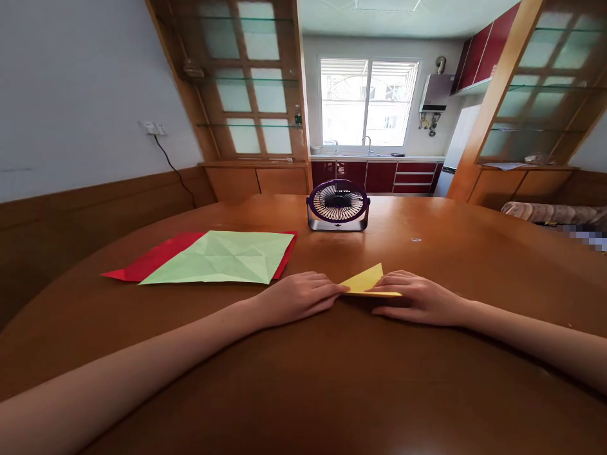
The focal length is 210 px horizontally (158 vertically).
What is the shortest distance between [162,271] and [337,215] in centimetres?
38.6

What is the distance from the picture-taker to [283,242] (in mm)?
486

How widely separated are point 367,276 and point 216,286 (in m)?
0.261

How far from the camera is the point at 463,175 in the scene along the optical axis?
1650 mm

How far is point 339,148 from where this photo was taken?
3331mm

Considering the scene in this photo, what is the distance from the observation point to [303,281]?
0.273m

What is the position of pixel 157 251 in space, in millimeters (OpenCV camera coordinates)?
(-310, 71, 517)

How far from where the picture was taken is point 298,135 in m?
1.716

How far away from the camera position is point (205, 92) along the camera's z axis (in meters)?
1.732

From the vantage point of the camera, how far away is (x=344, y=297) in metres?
0.321

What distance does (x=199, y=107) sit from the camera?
1.804 meters

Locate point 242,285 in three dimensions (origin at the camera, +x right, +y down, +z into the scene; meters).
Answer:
(-0.100, 0.133, 0.376)

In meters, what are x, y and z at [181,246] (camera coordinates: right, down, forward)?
(-0.264, 0.058, 0.519)

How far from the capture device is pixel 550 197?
1589 millimetres
